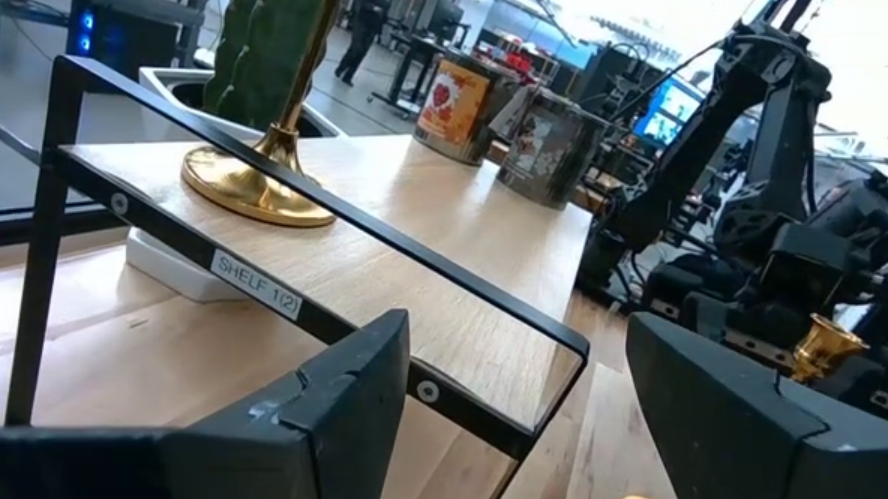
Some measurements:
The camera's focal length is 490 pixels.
1. Which is closest to the gripper fingers — the white label or the round dark metal cup near (471, 86)?
The white label
2. Give the horizontal offset in the image from the fingertips to the gold holder near (828, 343).
22.1 cm right
3. To aim straight at the gold holder near (828, 343), how far up or down in the end effector's frame should the gripper travel?
10.7 cm down
4. By how much should the gripper move forward to bring its tips level with the gold holder near (828, 343)?
Approximately 18.3 cm
